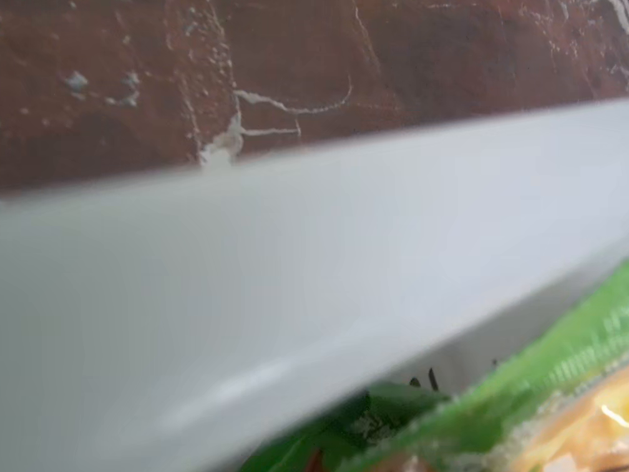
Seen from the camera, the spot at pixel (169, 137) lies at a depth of 13cm.
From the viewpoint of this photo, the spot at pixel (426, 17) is 19cm away.
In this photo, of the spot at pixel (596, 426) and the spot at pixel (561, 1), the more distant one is the spot at pixel (561, 1).
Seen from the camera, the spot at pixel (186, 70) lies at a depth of 14cm.
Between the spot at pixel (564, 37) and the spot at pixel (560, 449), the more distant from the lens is the spot at pixel (564, 37).
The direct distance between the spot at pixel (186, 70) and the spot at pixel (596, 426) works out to 14cm.
